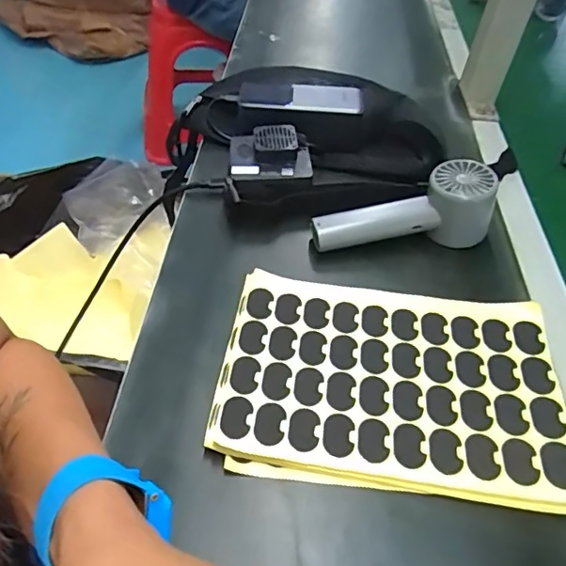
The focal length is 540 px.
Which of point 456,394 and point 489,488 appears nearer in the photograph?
point 489,488

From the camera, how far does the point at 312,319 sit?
0.41 m

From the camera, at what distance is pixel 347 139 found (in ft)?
1.85

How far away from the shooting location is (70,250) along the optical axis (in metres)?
0.91

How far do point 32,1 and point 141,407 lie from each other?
2.55 m

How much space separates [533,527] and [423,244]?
0.24 meters

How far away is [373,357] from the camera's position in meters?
0.39

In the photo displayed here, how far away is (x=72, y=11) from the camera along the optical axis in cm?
223.6

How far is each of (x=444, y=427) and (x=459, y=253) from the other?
0.18 meters

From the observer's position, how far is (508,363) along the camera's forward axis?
1.268ft

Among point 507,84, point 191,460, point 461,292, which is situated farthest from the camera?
point 507,84

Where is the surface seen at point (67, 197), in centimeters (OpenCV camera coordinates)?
(-34.5, -13.6, 83.8)

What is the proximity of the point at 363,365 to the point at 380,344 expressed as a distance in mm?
23

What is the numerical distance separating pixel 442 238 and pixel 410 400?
17.7 cm

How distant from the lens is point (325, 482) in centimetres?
33.4

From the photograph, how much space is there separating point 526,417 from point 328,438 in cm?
13.0

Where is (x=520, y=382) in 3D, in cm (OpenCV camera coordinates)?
(16.1, 6.7, 37.4)

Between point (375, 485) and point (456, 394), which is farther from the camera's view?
point (456, 394)

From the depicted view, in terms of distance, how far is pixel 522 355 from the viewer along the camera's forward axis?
0.39 metres

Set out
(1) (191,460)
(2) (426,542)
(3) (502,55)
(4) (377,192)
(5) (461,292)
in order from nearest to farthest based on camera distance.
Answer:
(2) (426,542) < (1) (191,460) < (5) (461,292) < (4) (377,192) < (3) (502,55)

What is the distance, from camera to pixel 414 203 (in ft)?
1.56

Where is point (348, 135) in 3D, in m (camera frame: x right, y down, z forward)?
(0.068, -0.155, 0.561)

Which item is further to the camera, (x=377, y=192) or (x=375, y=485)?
(x=377, y=192)
